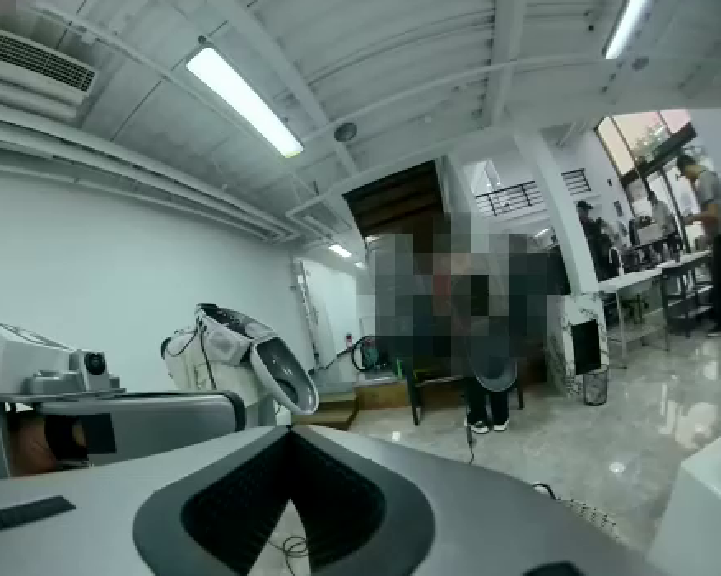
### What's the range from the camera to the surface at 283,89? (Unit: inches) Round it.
From the viewpoint of this photo, the surface at 283,89 is 61 inches away.

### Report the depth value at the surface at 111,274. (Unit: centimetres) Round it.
The camera is separated from the surface at 111,274 by 123 centimetres.

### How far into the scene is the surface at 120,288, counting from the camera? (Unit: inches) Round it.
In camera coordinates, the surface at 120,288 has a depth of 51 inches.

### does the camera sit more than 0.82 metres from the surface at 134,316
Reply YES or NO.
YES

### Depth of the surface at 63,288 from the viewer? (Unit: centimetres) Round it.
Relative to the camera, the surface at 63,288 sits at a depth of 87 centimetres.

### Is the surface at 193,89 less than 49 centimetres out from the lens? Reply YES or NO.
NO

